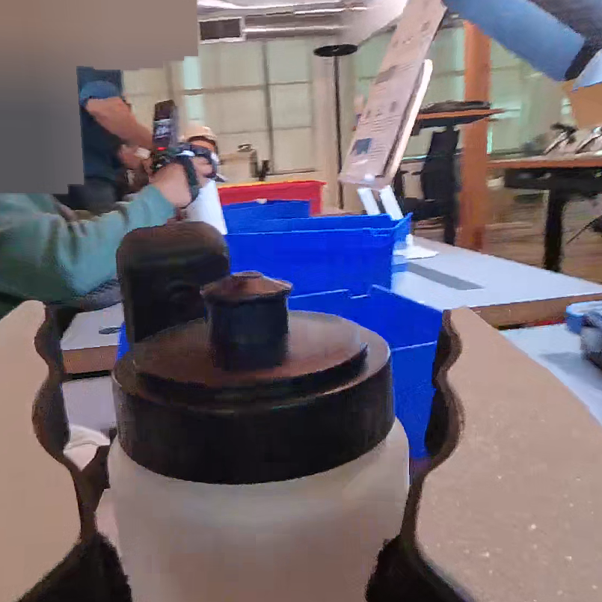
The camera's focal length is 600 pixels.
Q: Next, the distance between the spot at (419, 283) and the spot at (146, 261). (Unit: metres)
A: approximately 0.808 m
Q: Which is nearer in depth, the spot at (419, 283) or the spot at (77, 337)?
A: the spot at (77, 337)
Q: What's the depth of the spot at (244, 579) in this frame, in metres?
A: approximately 0.119 m
Q: What's the distance from my viewpoint to the spot at (274, 324), in metres?
A: approximately 0.137 m
Q: What depth does the camera see the spot at (513, 458) at, in metres?
A: approximately 0.087 m
Q: Where along the depth axis is the spot at (146, 261), counting from the camera, in metres?
A: approximately 0.227 m
Q: Distance of the spot at (274, 324) relative to the spot at (244, 579), in metres?
A: approximately 0.055 m
Q: need distance the spot at (513, 458) to the spot at (77, 337)
(Unit: metres)
A: approximately 0.766 m
